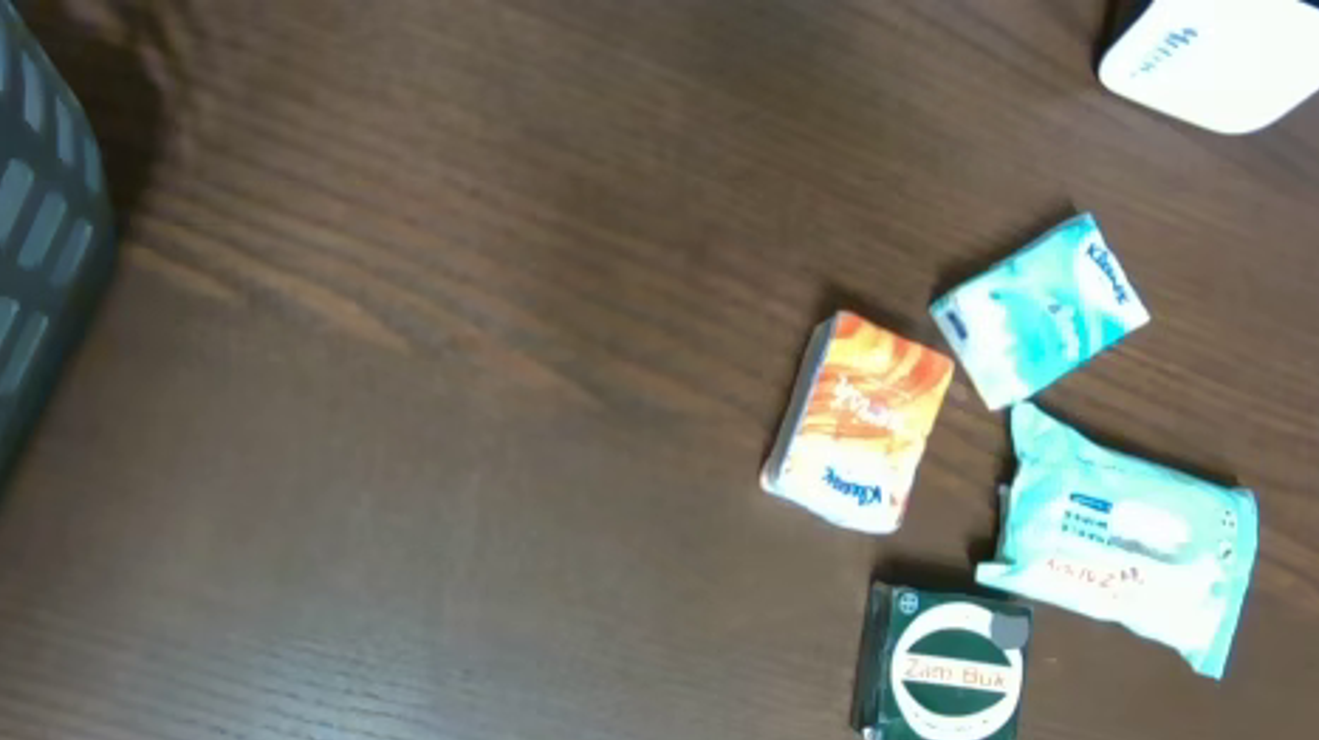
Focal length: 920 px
Q: Would the small teal pack at pixel <1046, 309> make it through a 0.08 metres-wide passage?
A: yes
Q: Would the orange packet at pixel <840, 470> make it through a 0.02 metres-wide passage?
A: no
Q: Say the depth of the orange packet at pixel <840, 470>. Answer in m.
A: 0.349
Q: I'm curious how long the small teal pack at pixel <1046, 309> is. Answer in m.
A: 0.076
